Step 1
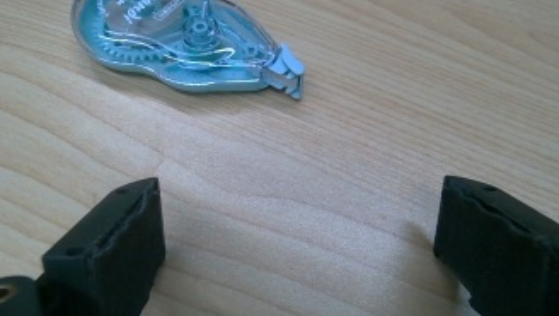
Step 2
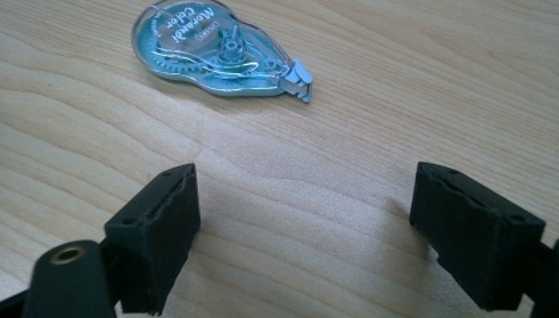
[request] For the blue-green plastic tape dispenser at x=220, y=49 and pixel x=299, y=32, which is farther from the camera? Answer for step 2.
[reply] pixel x=299, y=32
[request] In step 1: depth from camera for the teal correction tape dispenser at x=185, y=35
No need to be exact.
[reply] about 13 centimetres
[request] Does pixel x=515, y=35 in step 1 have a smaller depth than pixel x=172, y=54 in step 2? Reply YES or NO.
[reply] NO
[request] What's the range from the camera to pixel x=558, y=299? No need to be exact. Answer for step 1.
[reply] about 6 centimetres
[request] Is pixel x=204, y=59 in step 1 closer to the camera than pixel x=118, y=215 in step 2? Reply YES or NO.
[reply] NO
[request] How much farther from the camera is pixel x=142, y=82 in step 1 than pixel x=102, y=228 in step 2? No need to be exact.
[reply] 3 centimetres
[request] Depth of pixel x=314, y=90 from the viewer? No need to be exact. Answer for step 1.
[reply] about 14 centimetres
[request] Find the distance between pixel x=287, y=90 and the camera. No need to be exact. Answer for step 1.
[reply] about 13 centimetres
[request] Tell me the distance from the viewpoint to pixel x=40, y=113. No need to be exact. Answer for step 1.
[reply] about 13 centimetres
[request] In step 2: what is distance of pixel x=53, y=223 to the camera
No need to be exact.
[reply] about 10 centimetres
